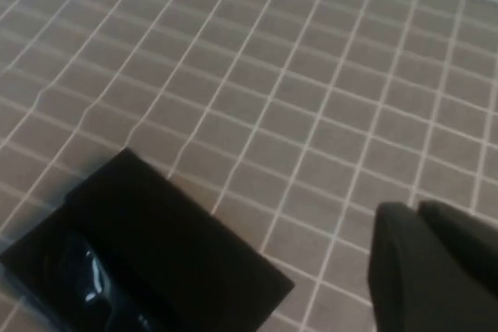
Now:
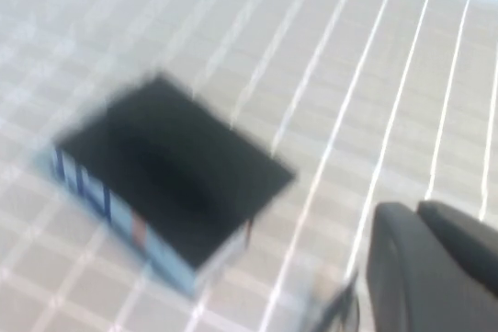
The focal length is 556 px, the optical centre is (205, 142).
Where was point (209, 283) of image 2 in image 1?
out of view
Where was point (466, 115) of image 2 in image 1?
out of view
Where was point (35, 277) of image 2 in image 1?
out of view
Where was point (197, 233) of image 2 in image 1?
out of view
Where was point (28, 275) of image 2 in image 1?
out of view
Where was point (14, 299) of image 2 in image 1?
out of view
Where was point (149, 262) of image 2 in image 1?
out of view
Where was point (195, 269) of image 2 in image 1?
out of view
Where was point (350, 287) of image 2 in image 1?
out of view
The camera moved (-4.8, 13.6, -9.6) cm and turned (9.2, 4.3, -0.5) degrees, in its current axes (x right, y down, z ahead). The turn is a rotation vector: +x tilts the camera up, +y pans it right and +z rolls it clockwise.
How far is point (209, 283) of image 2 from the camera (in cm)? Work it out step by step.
Same point in image 1: out of view, so can't triangulate
Estimated depth ≈ 45.2 cm
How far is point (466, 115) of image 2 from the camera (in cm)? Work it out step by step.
Same point in image 1: out of view, so can't triangulate
Estimated depth ≈ 61.6 cm
